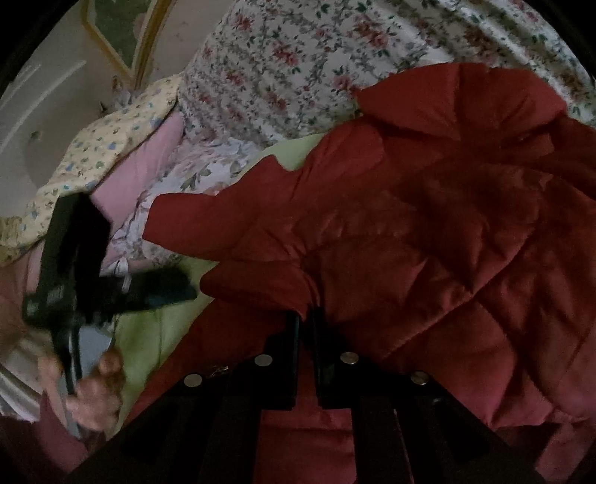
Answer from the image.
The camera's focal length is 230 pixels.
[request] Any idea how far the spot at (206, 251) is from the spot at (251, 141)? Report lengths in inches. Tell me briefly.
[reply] The estimated distance from the spot at (251, 141) to the spot at (206, 251) is 11.9 in.
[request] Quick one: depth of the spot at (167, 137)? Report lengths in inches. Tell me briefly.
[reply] The z-distance from the camera to the spot at (167, 137) is 20.2 in.
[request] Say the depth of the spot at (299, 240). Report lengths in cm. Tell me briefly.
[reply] From the lens, the spot at (299, 240) is about 16.8 cm away.
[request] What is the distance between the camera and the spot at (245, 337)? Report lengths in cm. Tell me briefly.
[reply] The range from the camera to the spot at (245, 337) is 19.2 cm.
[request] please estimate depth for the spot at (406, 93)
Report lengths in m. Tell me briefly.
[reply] In this image, the depth of the spot at (406, 93) is roughly 0.180 m.
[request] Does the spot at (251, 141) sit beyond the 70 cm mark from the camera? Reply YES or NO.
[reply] NO
